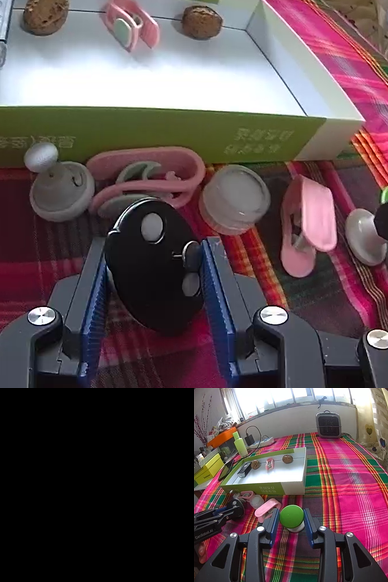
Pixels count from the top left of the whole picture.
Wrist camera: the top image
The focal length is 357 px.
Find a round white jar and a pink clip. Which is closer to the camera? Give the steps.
Round white jar: at (235, 198), depth ≈ 14.4 cm
Pink clip: at (132, 23), depth ≈ 21.2 cm
Compare the depths: 14.4 < 21.2
Answer: round white jar
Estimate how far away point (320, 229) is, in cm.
13.5
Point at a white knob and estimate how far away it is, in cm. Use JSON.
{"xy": [59, 189], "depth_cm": 12.5}
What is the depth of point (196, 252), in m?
0.112
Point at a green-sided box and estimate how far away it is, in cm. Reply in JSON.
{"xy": [97, 134], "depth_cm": 13.7}
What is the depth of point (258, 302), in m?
0.084
